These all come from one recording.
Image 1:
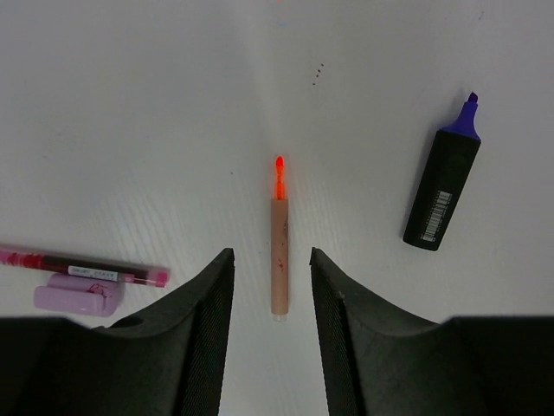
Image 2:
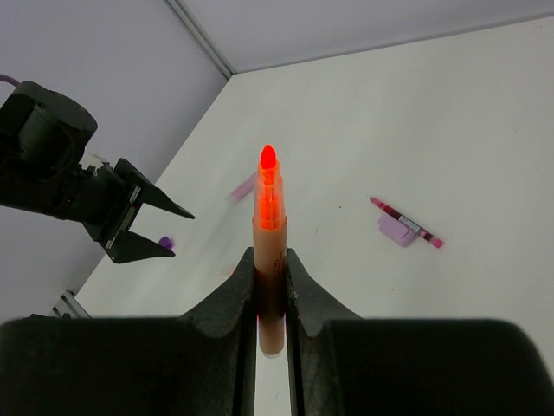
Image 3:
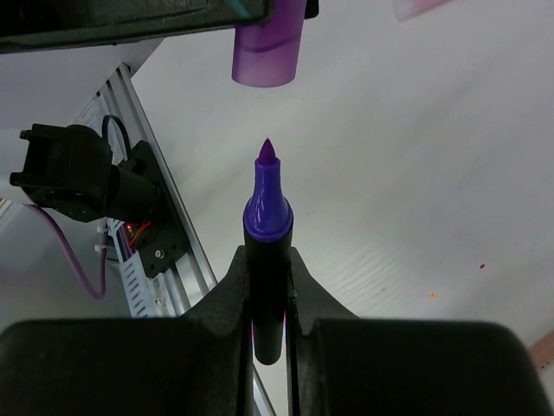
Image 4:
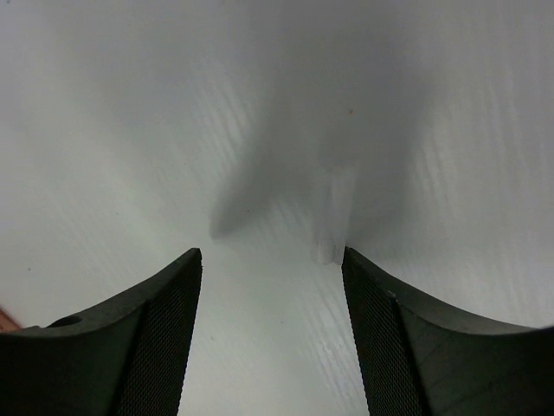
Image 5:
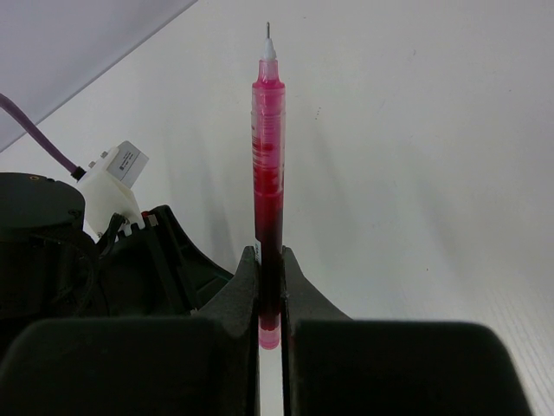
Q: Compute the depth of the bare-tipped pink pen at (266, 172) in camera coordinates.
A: 99mm
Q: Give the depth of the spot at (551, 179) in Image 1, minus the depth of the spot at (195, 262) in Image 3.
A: -156mm
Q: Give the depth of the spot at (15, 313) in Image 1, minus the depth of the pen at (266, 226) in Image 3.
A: 111mm
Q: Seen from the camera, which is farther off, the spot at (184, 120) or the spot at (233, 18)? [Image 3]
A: the spot at (184, 120)
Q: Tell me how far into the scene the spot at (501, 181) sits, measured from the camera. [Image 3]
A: 245mm
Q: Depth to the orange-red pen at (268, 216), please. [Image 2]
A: 104mm
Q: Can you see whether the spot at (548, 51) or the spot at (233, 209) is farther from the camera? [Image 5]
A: the spot at (233, 209)
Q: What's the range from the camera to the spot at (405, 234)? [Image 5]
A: 286mm
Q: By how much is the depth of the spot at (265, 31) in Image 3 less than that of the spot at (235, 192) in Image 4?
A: 66mm
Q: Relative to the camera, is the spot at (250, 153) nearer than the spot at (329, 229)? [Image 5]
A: nope
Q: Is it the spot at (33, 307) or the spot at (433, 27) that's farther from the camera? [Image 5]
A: the spot at (433, 27)
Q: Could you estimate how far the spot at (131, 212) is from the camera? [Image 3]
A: 402mm
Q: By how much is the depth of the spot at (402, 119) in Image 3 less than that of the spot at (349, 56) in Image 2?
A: 398mm
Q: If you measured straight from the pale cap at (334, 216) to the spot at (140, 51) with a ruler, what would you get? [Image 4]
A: 98mm
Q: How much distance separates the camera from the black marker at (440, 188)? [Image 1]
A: 207mm
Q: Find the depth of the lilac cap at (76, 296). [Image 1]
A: 202mm
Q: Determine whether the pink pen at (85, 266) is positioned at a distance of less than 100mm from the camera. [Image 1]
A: nope
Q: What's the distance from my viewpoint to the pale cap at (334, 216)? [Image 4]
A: 143mm
